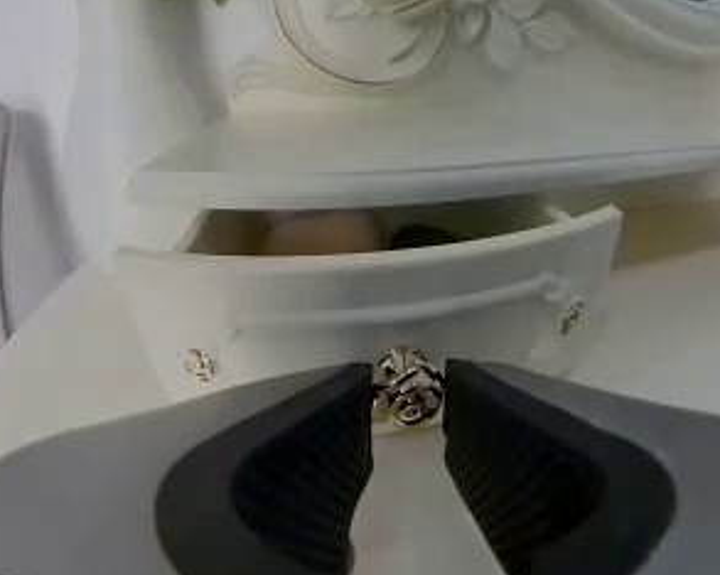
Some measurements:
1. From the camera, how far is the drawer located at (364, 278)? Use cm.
Roughly 11.0 cm
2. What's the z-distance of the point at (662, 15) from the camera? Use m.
Roughly 0.167 m
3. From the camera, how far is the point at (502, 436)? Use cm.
Roughly 8.5 cm
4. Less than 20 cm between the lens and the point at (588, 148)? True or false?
True
